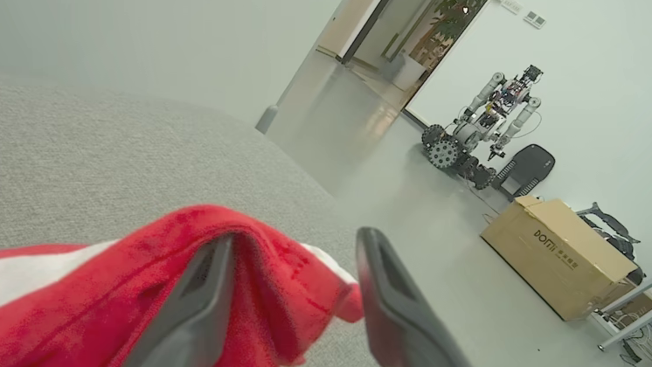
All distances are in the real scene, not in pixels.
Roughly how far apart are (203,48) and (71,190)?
26.28 inches

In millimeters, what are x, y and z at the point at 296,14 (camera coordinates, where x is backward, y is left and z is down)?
(-1000, 66, -385)

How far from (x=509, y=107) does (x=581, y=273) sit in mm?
1464

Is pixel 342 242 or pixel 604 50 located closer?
pixel 342 242

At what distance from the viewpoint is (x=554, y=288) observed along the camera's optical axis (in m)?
2.232

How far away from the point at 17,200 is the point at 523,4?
3.596 metres

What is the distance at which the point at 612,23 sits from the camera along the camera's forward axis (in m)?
3.001

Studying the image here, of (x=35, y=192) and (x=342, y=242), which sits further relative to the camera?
(x=342, y=242)

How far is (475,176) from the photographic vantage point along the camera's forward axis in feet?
11.011

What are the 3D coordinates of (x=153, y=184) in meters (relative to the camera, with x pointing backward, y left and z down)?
(-0.313, 0.130, 0.000)

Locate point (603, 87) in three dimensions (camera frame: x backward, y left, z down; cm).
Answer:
(-303.7, -184.0, -63.1)

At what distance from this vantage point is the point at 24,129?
271mm

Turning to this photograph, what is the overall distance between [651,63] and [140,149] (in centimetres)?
347.2

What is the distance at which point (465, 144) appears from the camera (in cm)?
334.3

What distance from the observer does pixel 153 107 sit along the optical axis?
1.462ft

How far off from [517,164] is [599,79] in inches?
29.15

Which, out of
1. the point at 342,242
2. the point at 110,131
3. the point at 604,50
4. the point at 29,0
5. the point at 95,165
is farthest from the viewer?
the point at 604,50

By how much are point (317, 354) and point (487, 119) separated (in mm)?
3324

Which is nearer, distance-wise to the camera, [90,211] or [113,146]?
[90,211]

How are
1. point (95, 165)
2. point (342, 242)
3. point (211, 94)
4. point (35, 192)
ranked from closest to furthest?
point (35, 192) < point (95, 165) < point (342, 242) < point (211, 94)

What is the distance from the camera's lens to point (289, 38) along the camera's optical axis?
103.4 cm

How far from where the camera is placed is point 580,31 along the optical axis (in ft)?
10.097

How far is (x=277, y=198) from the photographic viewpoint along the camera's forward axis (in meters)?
0.437
